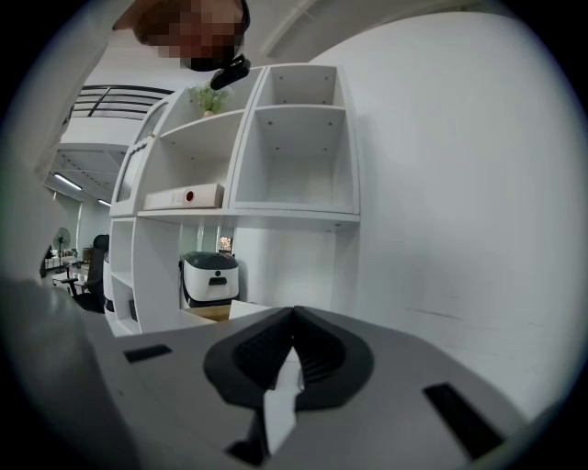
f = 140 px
<question>Looking at this photo, what's the depth of the point at x=383, y=281? Measure in inches.</question>
<answer>Around 8.1 in</answer>
<question>Looking at this photo, would you say the point at x=373, y=162 is nearer to the camera than the flat pale box at x=184, y=195? (Y/N)</question>
<answer>Y</answer>
<question>From where the camera stands, is the point at x=240, y=271 or the point at x=196, y=120 closer?</question>
<answer>The point at x=196, y=120</answer>
<question>In this picture, how far from the camera is the point at x=344, y=311? Measure in inches.</question>
<answer>Around 12.1 in</answer>
<question>Between the point at x=240, y=271 and the point at x=245, y=254, what's the distance? Measure in inches.</question>
<answer>Around 7.7 in</answer>
